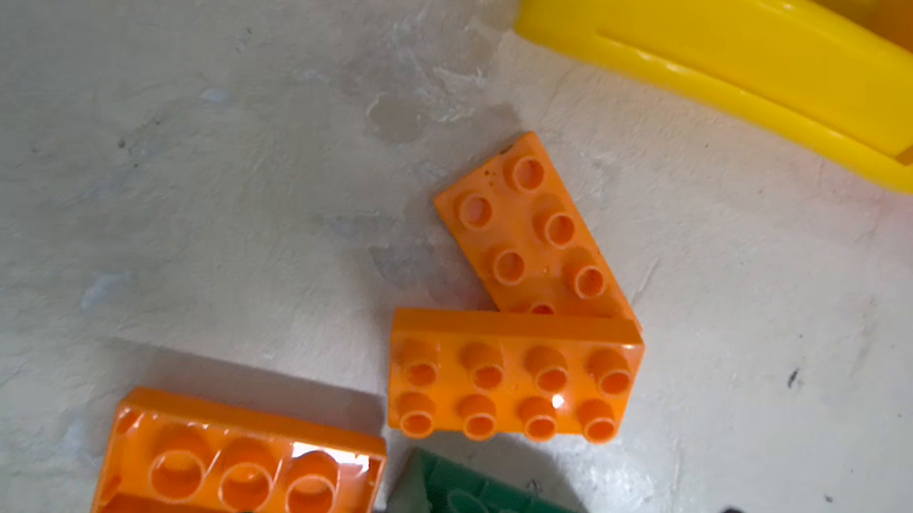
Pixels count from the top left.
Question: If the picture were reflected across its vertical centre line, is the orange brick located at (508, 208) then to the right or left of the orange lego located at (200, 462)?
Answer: left

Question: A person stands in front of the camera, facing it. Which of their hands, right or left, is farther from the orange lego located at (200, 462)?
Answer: left

